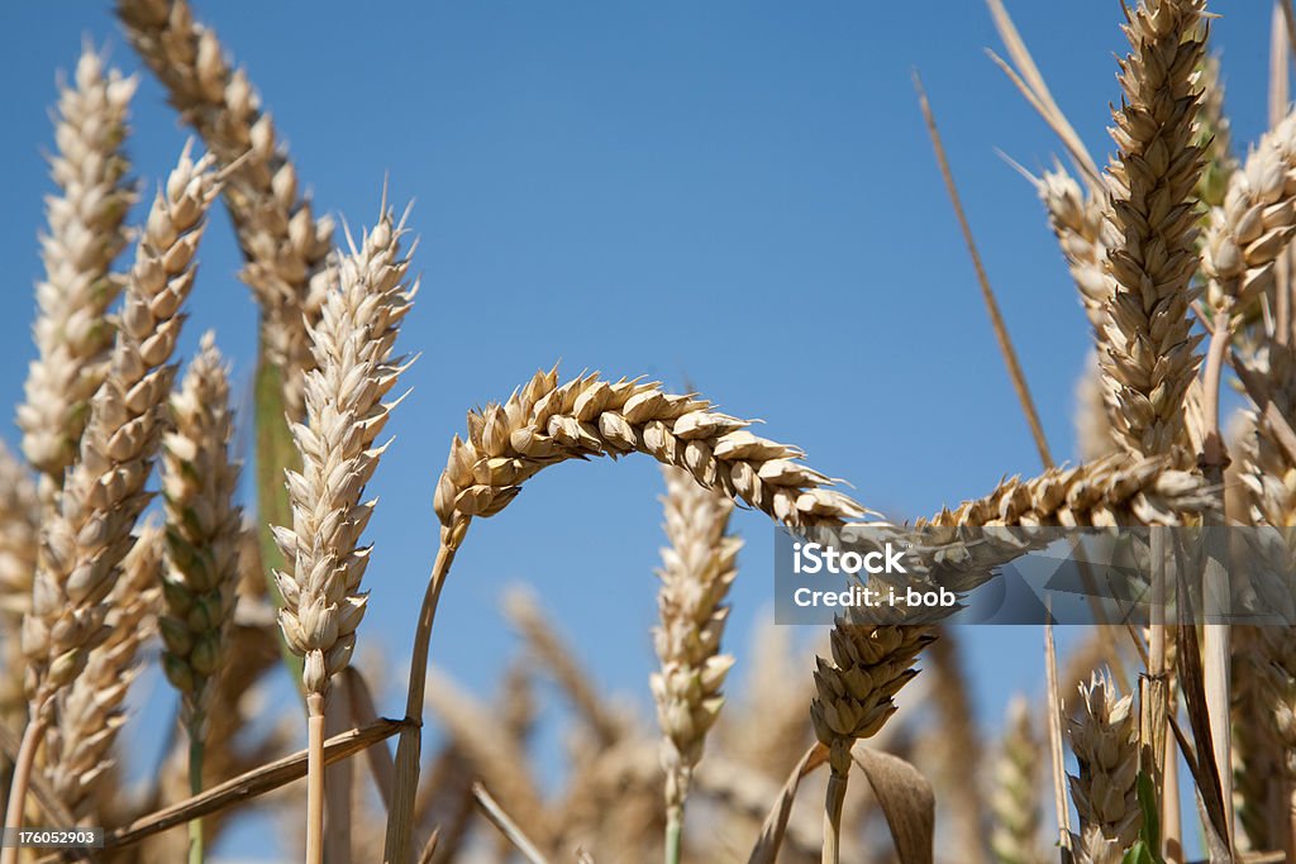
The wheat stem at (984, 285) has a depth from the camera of 334 millimetres.
